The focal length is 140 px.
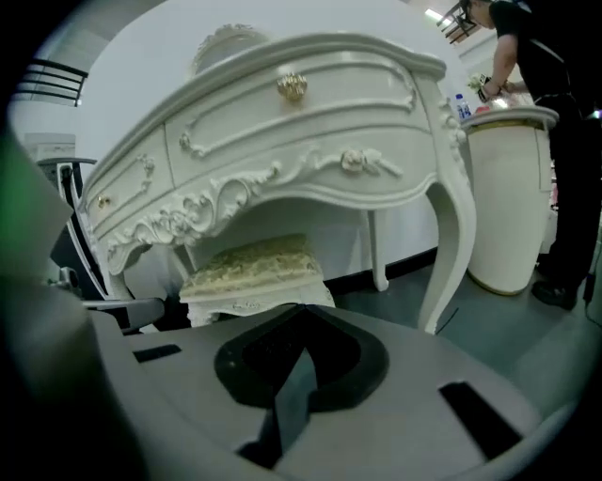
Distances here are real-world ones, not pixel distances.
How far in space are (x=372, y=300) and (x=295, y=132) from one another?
2.373 feet

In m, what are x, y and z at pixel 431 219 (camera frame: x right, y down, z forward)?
(0.688, -0.097, 0.609)

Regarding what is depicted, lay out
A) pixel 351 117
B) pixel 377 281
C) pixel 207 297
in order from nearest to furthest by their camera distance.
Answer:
pixel 351 117 → pixel 207 297 → pixel 377 281

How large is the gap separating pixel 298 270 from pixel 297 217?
360mm

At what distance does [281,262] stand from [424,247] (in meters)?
0.82

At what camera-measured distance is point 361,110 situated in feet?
0.39

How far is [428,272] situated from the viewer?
634 millimetres

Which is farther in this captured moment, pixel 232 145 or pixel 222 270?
pixel 222 270

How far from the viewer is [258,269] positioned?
0.28m

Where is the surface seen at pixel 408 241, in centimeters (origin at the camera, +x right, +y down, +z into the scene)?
(54.8, 2.4, 64.1)

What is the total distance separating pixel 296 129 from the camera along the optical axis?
13.4 centimetres

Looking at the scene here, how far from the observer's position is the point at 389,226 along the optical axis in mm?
611

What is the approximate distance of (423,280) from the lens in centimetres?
60.9

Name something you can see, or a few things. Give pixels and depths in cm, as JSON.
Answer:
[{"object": "stool", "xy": [255, 268], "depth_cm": 28.2}]

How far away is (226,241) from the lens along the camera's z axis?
0.60m

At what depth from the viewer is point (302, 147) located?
0.459 ft

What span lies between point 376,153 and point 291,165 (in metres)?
0.10

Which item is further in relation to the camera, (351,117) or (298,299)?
(298,299)
